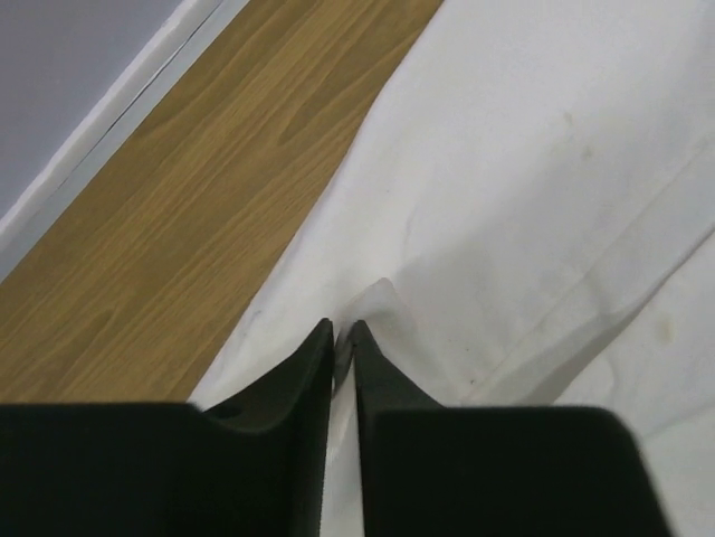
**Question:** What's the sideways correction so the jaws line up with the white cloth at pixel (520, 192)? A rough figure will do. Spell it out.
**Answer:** three inches to the right

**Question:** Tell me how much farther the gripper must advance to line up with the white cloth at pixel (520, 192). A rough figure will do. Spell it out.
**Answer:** two inches

